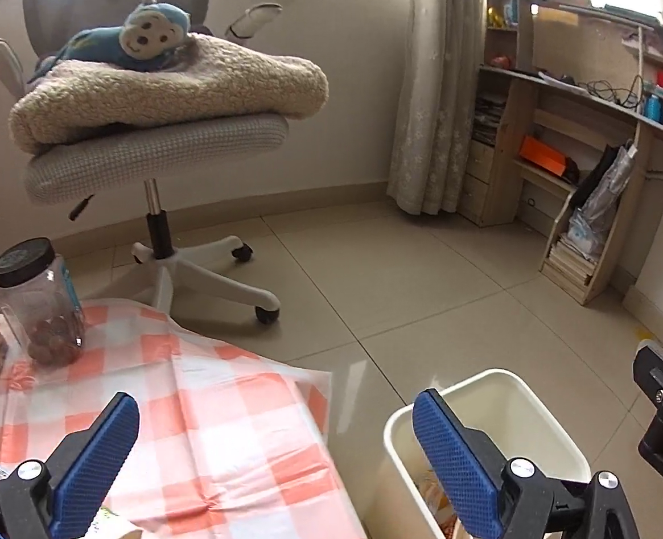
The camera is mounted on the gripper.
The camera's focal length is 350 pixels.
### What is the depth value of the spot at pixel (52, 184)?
I'd say 0.358m.

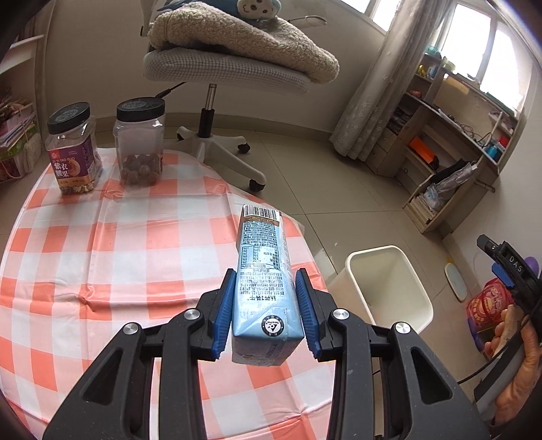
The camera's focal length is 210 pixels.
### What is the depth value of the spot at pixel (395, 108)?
I'd say 1.120m.

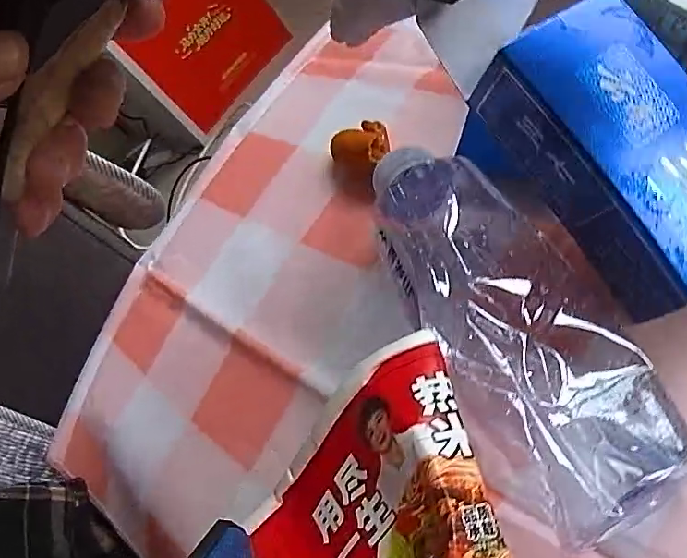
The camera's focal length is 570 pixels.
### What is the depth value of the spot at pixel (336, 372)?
I'd say 0.261m.

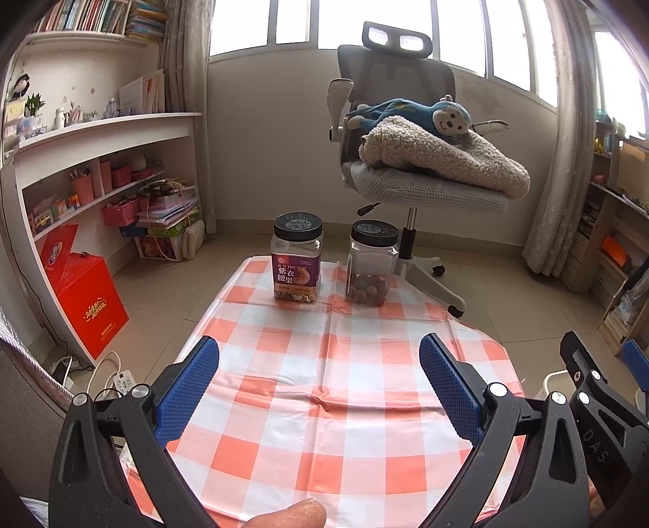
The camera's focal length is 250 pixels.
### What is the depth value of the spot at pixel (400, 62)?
I'd say 0.763m.

